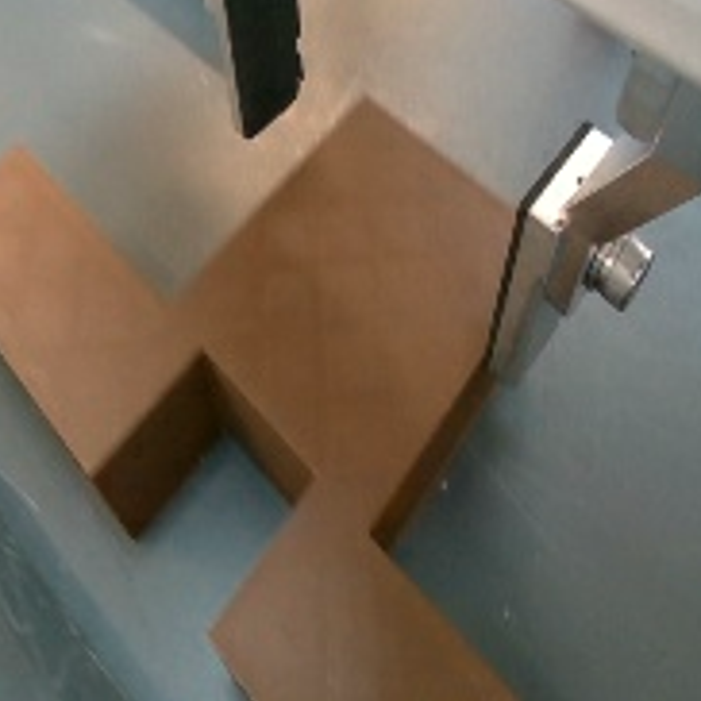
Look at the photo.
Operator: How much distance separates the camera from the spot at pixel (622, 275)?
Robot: Somewhere near 4.6 inches.
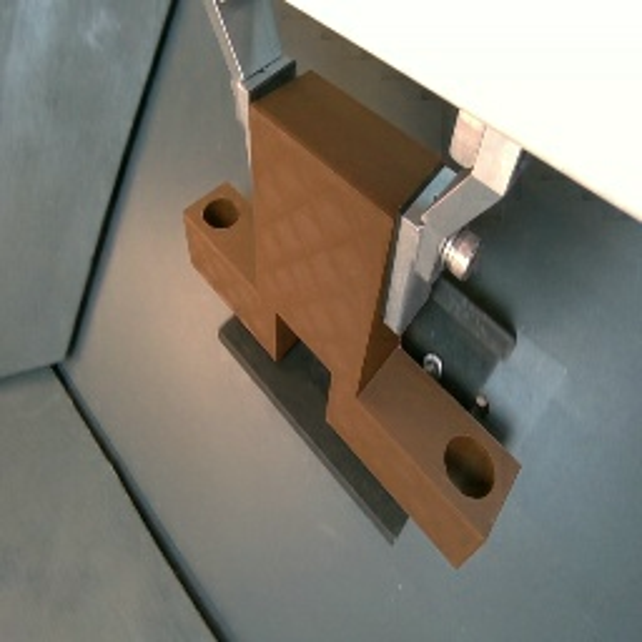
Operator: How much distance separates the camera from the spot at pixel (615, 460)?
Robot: Somewhere near 6.5 inches.
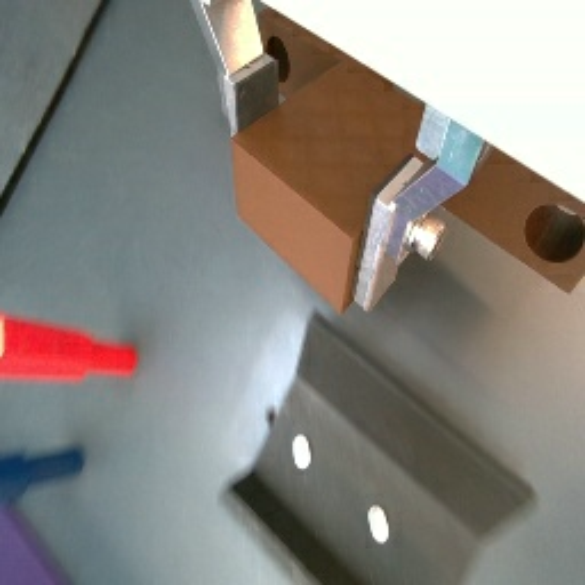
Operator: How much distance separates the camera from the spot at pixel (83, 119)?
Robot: Somewhere near 11.8 inches.
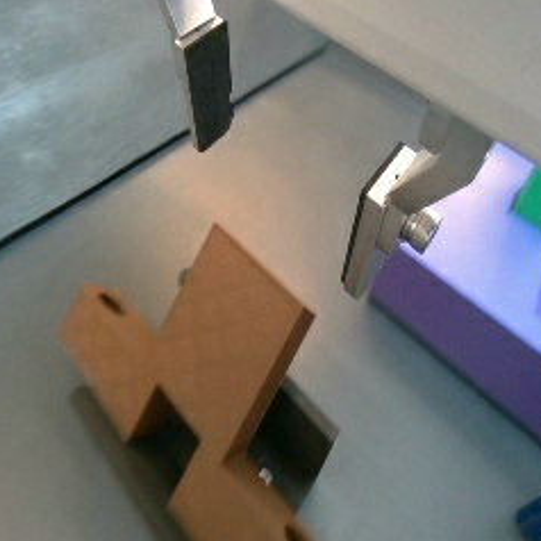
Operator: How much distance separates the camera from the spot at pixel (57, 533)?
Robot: Somewhere near 7.4 inches.
